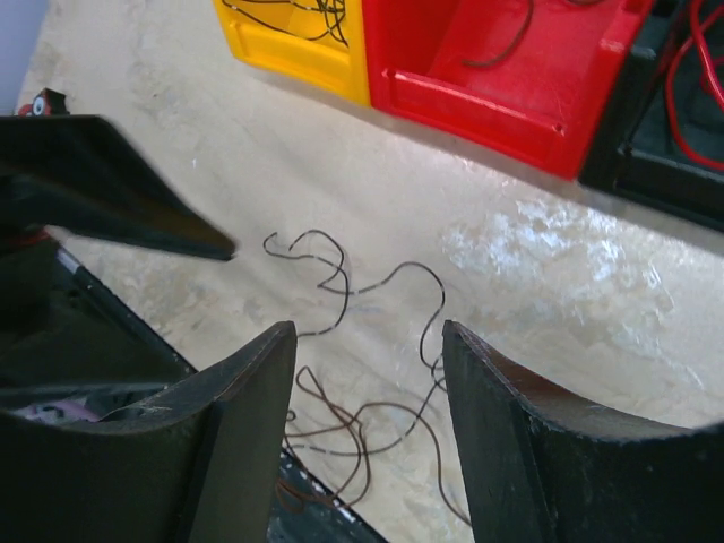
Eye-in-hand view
As seen in the photo, which lies farther from the camera: the spot at pixel x=396, y=98 or the spot at pixel x=276, y=494? Reply in plain English. That's the spot at pixel x=276, y=494.
Out of the spot at pixel x=32, y=23 and the spot at pixel x=517, y=217, which one is the farther away? Reply in plain English. Looks like the spot at pixel x=32, y=23.
What is the depth value of the spot at pixel x=539, y=399 in cm? Reply in plain English. I'd estimate 8.1 cm.
Could you estimate how far the spot at pixel x=635, y=319 is from the camera in cm? Reply in plain English. Somewhere near 22.2 cm.
What distance separates the spot at pixel x=39, y=139 from the camera in cm? Reply in plain English. I'd estimate 16.2 cm.
